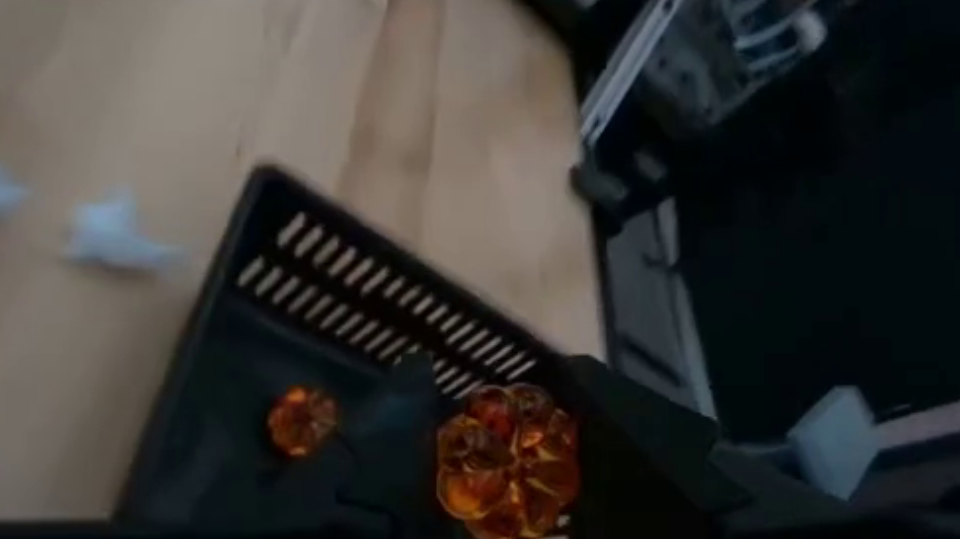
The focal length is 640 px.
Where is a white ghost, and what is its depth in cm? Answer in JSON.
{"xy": [107, 243], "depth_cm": 19.6}
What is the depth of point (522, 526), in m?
0.093
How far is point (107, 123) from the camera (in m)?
0.223
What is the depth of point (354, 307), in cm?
23.1
